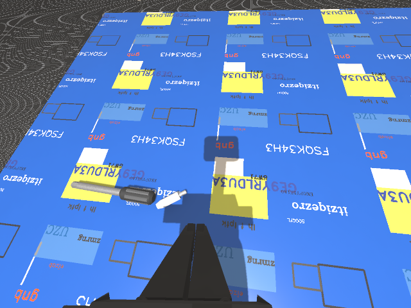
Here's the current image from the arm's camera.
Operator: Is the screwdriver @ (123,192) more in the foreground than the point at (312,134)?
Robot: Yep
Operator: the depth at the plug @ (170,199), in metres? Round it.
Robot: 0.24
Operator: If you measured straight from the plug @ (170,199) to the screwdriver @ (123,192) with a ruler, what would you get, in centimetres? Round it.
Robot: 6
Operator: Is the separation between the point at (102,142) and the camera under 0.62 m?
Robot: Yep
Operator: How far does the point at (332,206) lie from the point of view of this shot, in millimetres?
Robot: 232
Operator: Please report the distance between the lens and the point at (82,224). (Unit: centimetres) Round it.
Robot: 24
